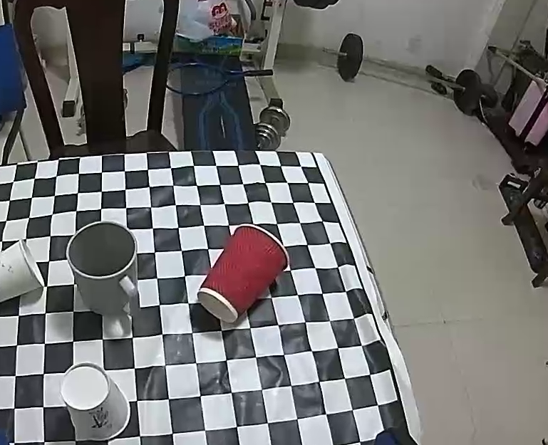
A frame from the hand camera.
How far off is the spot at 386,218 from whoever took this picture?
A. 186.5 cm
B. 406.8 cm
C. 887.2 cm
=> A. 186.5 cm
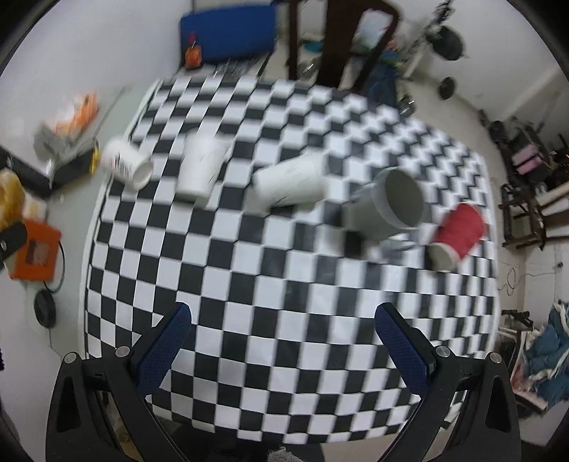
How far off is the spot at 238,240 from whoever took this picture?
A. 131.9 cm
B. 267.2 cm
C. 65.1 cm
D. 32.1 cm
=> D. 32.1 cm
